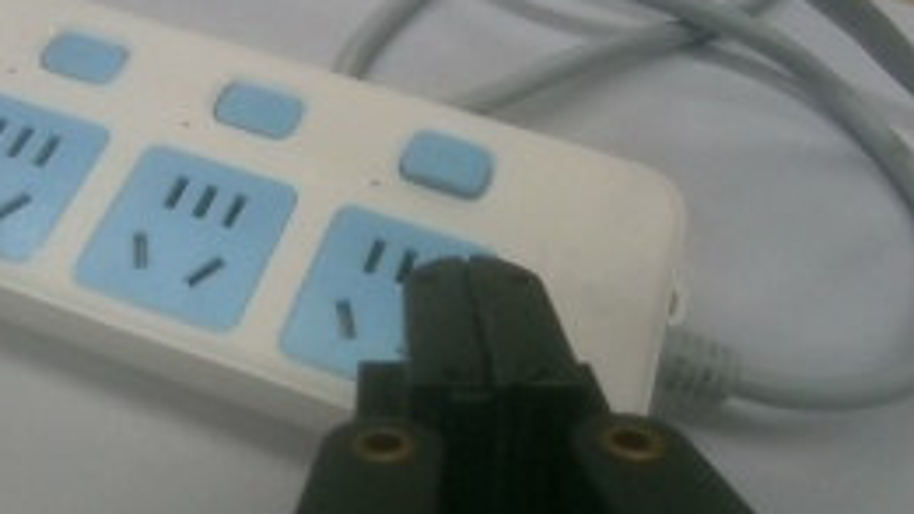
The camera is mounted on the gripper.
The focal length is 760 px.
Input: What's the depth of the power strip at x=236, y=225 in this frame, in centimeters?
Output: 14.9 cm.
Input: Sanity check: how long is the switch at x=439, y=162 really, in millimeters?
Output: 19 mm.
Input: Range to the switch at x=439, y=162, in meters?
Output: 0.155 m.
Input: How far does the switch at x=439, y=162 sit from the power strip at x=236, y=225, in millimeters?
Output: 43 mm.
